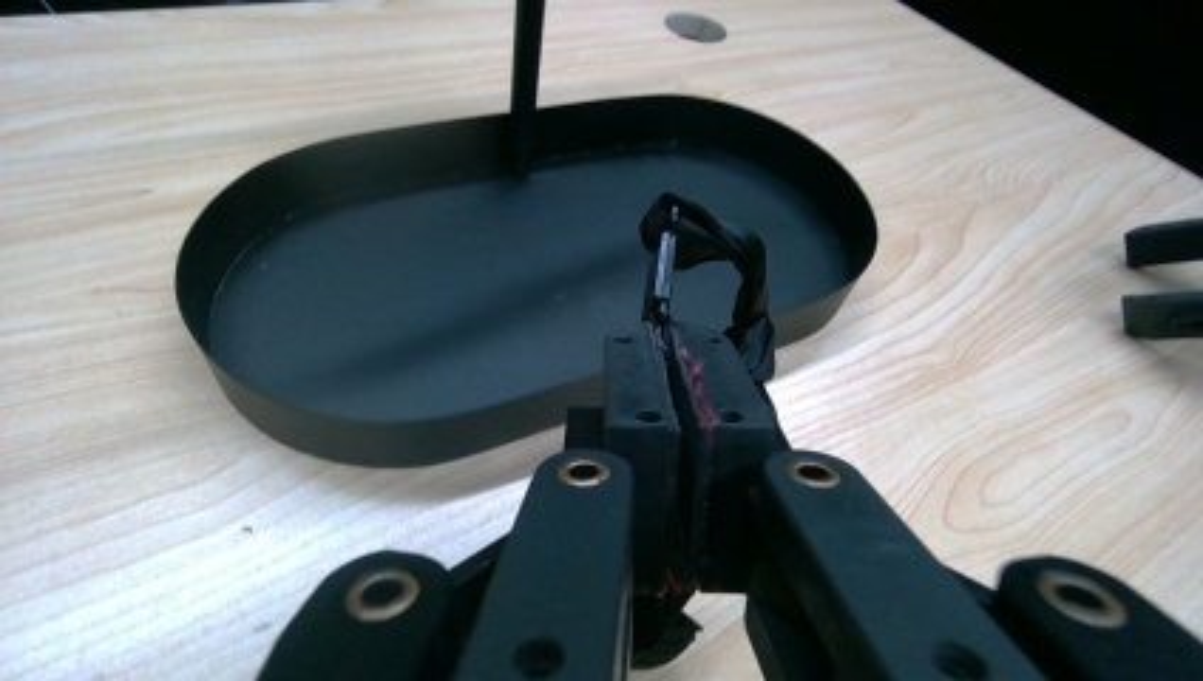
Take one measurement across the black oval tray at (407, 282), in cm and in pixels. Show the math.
Real size ≈ 30.1 cm
Edges: (201, 346), (853, 183)
Size in the image = √((853 - 201)² + (346 - 183)²) = 672 px
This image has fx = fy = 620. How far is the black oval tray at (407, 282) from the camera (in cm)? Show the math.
Depth = focal length · real size / size in the image = 620 · 30.1 / 672 = 27.8 cm
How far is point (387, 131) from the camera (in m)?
0.271
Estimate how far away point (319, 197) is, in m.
0.273
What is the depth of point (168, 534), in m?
0.182
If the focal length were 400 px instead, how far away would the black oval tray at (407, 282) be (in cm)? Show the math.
Depth = focal length · real size / size in the image = 400 · 30.1 / 672 = 17.9 cm
